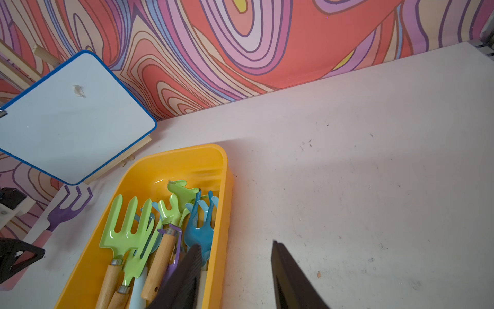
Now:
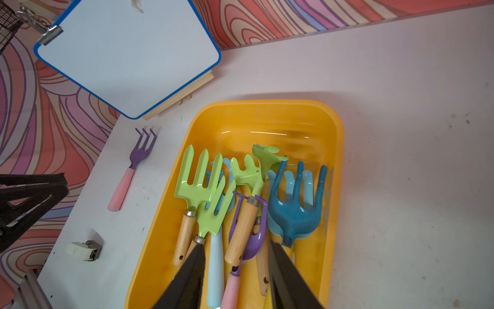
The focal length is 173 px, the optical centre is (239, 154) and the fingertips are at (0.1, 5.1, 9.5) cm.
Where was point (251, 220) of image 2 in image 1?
[168, 249]
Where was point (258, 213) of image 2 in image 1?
[176, 243]
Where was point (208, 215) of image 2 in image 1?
[134, 260]
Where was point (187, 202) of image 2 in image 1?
[114, 251]
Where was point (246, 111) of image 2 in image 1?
[170, 160]
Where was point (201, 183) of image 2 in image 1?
[129, 230]
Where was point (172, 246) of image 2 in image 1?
[93, 304]
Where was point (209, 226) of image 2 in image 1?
[133, 271]
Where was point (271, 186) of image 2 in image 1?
[190, 216]
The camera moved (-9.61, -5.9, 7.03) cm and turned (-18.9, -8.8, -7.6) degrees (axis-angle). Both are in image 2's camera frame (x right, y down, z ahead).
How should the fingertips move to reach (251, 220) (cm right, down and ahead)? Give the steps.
Match in image 1: (168, 249)
Lens distortion: small
With the camera's turn undone = (168, 249) rotated by (18.9, 8.8, 7.6) degrees = (196, 175)
Shift in x = 196 - 251 = -55 px
Pixels from centre = 196 - 239 = -43 px
Depth = (focal length * move right - pixels from centre * move ahead) / shift = (173 * (-9.61) - (-43) * 7.03) / (-55) = (-1662.53 - (-302.29)) / (-55) = -1360.24 / (-55) = 24.7 cm
Right of the camera: about 1.8 cm
Down from the camera: about 8.7 cm
From the fingertips = (right, down, depth) - fingertips = (1.8, 8.7, 24.7) - (0.1, 5.1, 9.5) = (1.7, 3.6, 15.2) cm
Between the fingers? no
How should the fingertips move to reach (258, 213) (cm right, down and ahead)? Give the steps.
Match in image 1: (176, 243)
Lens distortion: small
With the camera's turn undone = (176, 243) rotated by (18.9, 8.8, 7.6) degrees = (203, 171)
Shift in x = 203 - 258 = -55 px
Pixels from centre = 203 - 239 = -36 px
Depth = (focal length * move right - pixels from centre * move ahead) / shift = (173 * (-9.61) - (-36) * 7.03) / (-55) = (-1662.53 - (-253.08)) / (-55) = -1409.45 / (-55) = 25.6 cm
Right of the camera: about 2.9 cm
Down from the camera: about 8.2 cm
From the fingertips = (right, down, depth) - fingertips = (2.9, 8.2, 25.6) - (0.1, 5.1, 9.5) = (2.8, 3.1, 16.1) cm
Between the fingers? no
